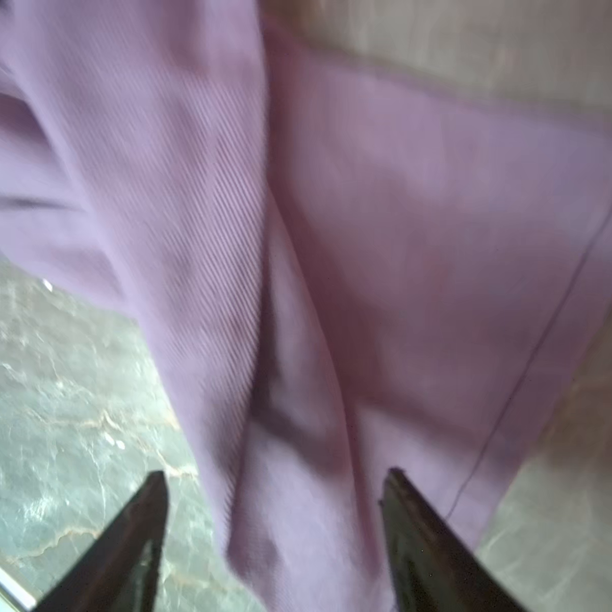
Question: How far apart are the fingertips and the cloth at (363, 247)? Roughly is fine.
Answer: Approximately 4 in.

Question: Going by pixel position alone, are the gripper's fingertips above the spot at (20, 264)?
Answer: No.

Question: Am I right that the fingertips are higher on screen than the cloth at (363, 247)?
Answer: No.

